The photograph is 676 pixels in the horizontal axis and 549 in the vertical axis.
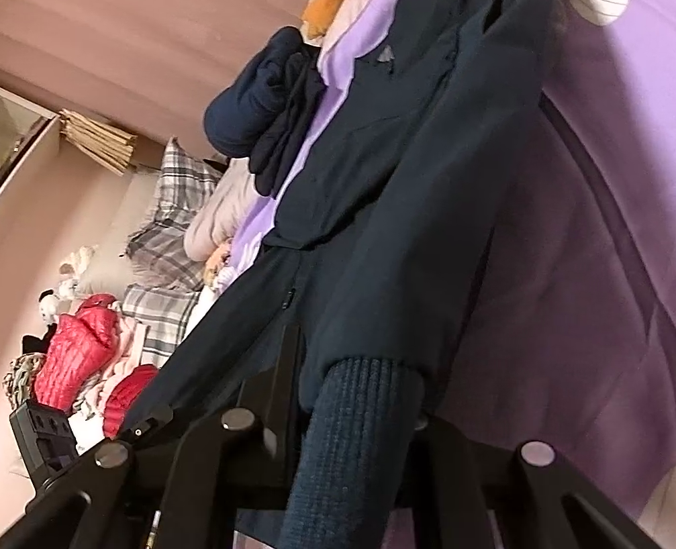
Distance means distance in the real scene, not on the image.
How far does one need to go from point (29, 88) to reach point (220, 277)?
5.500 ft

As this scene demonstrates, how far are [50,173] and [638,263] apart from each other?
225.3 centimetres

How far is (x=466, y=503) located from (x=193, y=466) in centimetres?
4.9

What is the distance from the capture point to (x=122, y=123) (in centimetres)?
170.1

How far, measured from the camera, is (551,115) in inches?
8.24

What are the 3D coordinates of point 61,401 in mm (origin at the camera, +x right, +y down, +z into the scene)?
(-859, 422, 1036)

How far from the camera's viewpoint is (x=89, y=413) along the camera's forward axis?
99.9 cm

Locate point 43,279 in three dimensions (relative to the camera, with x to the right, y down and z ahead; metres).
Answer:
(-1.316, 0.055, 1.504)

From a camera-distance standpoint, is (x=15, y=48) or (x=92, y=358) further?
(x=15, y=48)

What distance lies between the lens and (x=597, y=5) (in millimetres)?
190

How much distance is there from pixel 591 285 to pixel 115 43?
1870mm

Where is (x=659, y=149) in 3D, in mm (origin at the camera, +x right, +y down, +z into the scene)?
(151, -53, 141)

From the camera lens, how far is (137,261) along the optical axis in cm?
121.8

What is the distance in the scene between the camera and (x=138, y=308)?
3.896 feet

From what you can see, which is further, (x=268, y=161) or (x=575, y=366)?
(x=268, y=161)

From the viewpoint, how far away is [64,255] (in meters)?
1.593

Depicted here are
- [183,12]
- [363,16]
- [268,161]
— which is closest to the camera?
[363,16]

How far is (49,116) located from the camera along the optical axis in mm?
1539

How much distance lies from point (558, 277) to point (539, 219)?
3.7cm

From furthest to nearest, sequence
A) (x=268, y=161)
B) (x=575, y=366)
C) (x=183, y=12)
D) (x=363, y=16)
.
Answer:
(x=183, y=12)
(x=268, y=161)
(x=363, y=16)
(x=575, y=366)

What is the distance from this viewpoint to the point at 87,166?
1.793 metres

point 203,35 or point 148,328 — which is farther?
point 203,35

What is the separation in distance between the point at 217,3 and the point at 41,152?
3.664 ft
